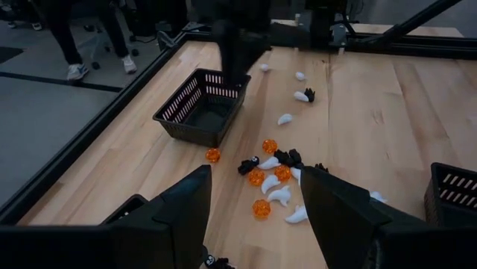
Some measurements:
Does reaching the orange balls near 262,208 mean moving the hand left or right?
right

If the hand keeps moving straight where it points, how far until the fingertips are level with the orange balls near 262,208, in centimetres? Just the number.
16.2

Tell me whether the orange balls near 262,208 is above or below the gripper axis in the wrist view, and how far. (Unit: centimetres)
down: 13.5

